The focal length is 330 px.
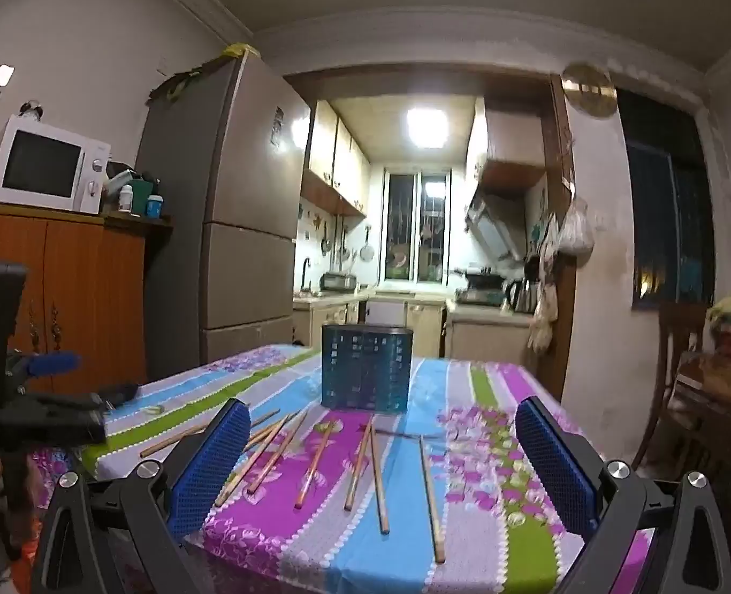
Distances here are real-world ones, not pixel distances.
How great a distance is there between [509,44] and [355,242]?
272.0 cm

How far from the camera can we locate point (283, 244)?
4.525ft

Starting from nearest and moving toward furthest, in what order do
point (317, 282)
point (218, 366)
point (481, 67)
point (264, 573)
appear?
point (264, 573)
point (218, 366)
point (481, 67)
point (317, 282)

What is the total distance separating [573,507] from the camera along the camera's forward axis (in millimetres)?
60

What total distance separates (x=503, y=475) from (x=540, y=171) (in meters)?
1.88

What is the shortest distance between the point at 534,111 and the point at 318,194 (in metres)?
1.86

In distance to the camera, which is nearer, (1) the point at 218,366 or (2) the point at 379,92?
(1) the point at 218,366

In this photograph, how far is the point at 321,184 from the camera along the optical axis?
8.009 feet

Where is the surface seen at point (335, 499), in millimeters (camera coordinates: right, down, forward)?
(-31, 198, 281)

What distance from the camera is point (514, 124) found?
5.224 ft

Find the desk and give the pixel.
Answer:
(327,570)

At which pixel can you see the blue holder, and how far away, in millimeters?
[366, 367], 513 millimeters

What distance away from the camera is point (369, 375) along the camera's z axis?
51.3cm

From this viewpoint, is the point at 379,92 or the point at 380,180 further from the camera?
the point at 380,180

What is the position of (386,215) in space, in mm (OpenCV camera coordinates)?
(243, -948, 3781)

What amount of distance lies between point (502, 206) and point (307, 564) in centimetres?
242.2

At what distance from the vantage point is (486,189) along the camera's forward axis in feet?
7.22

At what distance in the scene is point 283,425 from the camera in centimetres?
44.5

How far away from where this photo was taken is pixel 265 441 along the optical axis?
381 millimetres
